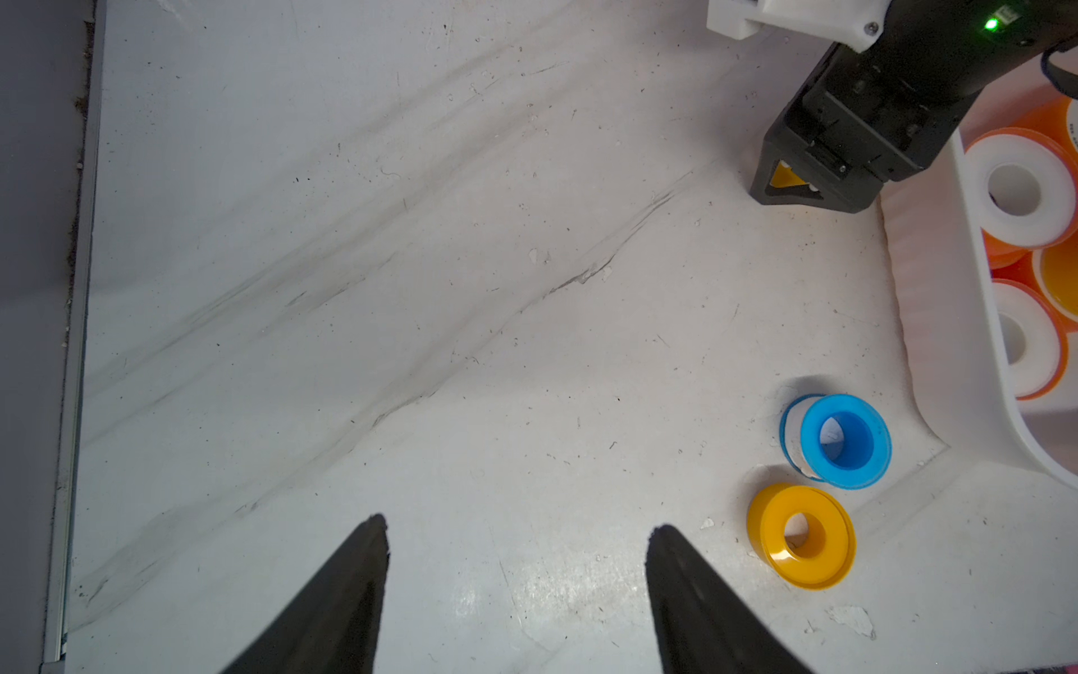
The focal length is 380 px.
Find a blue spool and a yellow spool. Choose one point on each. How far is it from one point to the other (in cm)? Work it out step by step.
Blue spool: pixel (851, 461), depth ≈ 24.0 cm
Yellow spool: pixel (814, 567), depth ≈ 22.8 cm
Gap in the image plane ≈ 6.5 cm
Depth gap = 24.0 - 22.8 = 1.2 cm
Distance = √(gap in the image plane² + depth gap²) = √(6.5² + 1.2²) = 6.6 cm
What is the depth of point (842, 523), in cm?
23.2
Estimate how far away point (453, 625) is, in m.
0.25
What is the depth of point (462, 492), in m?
0.26
